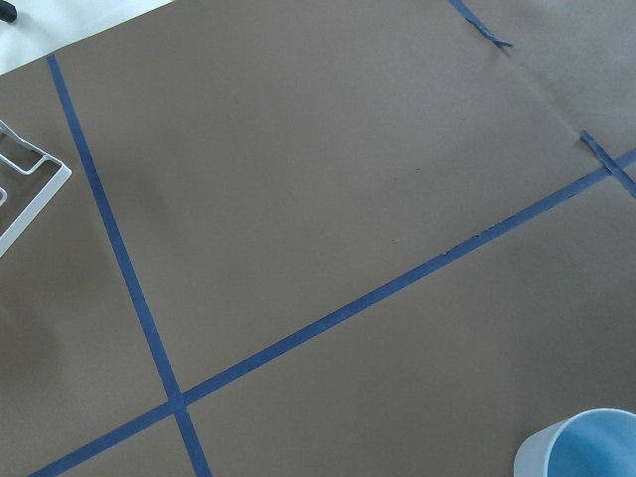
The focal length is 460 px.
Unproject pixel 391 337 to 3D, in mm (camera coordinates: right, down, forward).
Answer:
(55, 73, 350)

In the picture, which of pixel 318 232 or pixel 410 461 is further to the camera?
pixel 318 232

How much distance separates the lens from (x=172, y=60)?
1.567ft

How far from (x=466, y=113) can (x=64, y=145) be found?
382 mm

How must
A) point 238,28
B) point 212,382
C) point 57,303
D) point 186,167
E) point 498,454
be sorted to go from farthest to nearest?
point 238,28 → point 186,167 → point 57,303 → point 212,382 → point 498,454

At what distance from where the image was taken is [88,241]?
0.401 metres

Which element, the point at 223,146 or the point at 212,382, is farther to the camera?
the point at 223,146

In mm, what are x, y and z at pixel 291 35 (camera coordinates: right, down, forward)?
(-28, -213, 479)

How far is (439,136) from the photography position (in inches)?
16.40

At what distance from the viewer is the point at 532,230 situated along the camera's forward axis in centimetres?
37.5

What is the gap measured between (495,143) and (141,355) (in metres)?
0.346

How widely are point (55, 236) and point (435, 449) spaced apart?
356 millimetres

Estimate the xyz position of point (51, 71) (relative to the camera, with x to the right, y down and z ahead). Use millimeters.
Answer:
(-280, -179, 483)

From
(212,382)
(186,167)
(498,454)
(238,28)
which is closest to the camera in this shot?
(498,454)

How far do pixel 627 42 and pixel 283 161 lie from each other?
0.352 meters

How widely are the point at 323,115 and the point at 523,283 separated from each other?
0.229 m

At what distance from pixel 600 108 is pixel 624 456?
0.295m

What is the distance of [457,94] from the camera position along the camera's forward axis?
433mm

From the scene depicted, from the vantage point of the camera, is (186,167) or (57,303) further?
(186,167)

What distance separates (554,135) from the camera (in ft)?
1.339

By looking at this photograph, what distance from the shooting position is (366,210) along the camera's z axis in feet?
1.291

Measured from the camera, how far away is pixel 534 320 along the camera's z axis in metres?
0.346

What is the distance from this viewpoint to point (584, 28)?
0.453 meters
